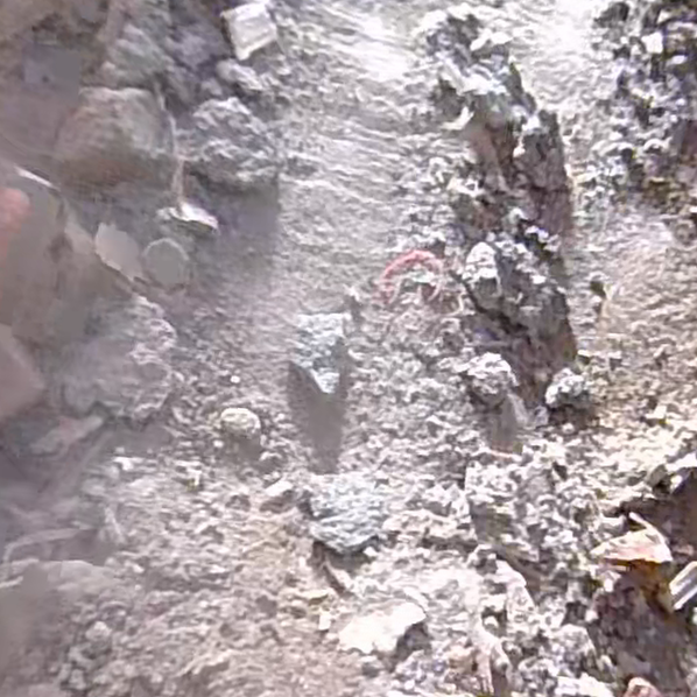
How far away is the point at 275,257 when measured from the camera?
52.4cm

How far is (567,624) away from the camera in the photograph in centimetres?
43.3

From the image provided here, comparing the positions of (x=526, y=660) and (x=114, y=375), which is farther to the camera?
(x=114, y=375)

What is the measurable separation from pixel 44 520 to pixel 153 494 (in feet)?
0.20

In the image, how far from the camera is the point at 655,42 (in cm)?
54.8

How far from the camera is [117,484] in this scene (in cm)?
44.6

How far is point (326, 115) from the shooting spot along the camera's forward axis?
55.6 cm

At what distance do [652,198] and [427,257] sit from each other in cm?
15.8

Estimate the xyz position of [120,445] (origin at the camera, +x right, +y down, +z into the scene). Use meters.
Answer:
(-0.133, 0.057, 0.460)

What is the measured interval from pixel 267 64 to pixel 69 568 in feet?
1.20

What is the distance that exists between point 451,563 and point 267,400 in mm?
152

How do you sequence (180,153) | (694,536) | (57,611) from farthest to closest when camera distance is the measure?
(180,153)
(694,536)
(57,611)

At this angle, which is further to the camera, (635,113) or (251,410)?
(635,113)

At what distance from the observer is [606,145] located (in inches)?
21.27

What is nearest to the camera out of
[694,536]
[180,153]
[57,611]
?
[57,611]

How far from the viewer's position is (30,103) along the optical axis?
22.07 inches

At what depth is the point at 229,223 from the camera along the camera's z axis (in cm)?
52.5

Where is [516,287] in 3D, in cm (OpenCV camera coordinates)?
(10.5, -3.8, 49.3)

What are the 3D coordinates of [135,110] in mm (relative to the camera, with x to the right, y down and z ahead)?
(-132, -148, 503)

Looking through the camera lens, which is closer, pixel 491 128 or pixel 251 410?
pixel 251 410

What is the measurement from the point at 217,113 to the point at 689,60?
317 mm

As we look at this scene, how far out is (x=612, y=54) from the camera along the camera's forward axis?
21.98 inches

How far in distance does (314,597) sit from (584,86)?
1.274 ft
